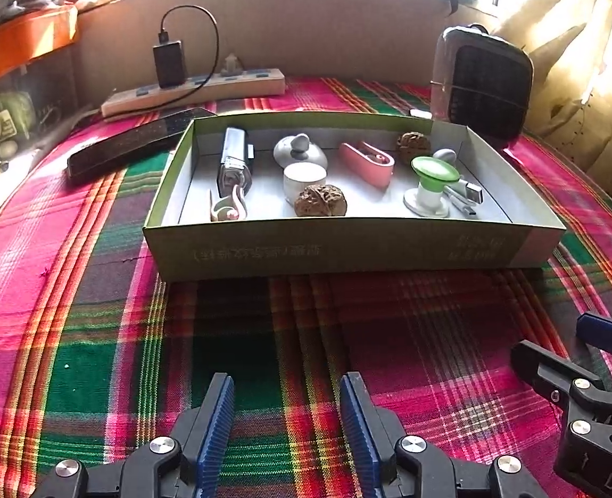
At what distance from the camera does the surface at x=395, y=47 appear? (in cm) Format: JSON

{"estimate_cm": 50.4}

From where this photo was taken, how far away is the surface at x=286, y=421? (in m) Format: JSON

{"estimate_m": 0.110}

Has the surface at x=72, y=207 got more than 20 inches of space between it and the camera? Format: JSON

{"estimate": false}

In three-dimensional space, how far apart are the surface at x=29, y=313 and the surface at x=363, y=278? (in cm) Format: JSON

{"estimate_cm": 19.2}

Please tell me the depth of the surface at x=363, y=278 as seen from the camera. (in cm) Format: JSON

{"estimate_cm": 16.5}

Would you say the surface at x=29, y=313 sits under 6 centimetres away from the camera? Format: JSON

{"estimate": false}

